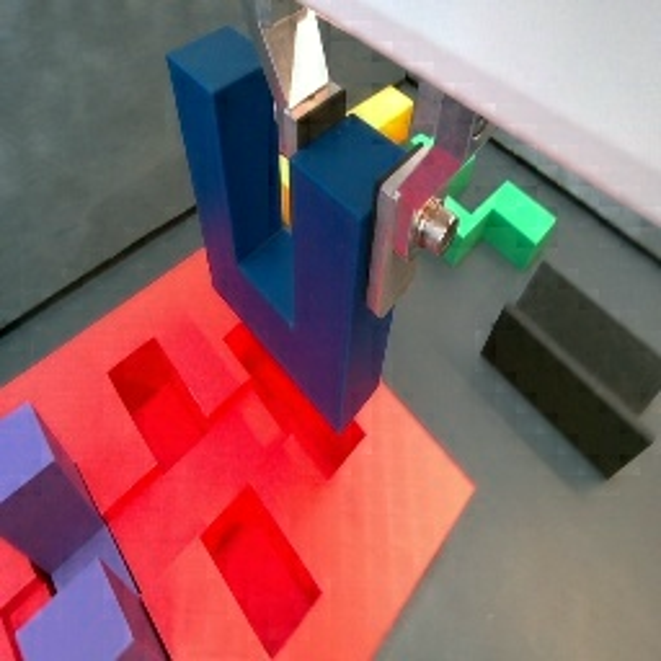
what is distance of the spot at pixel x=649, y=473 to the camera 0.317 meters
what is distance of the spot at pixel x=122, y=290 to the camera 0.358 meters
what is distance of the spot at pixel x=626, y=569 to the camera 0.280 meters
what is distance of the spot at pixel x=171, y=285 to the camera 0.294 meters
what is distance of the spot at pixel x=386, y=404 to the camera 0.264 meters
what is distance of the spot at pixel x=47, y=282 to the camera 0.337 meters
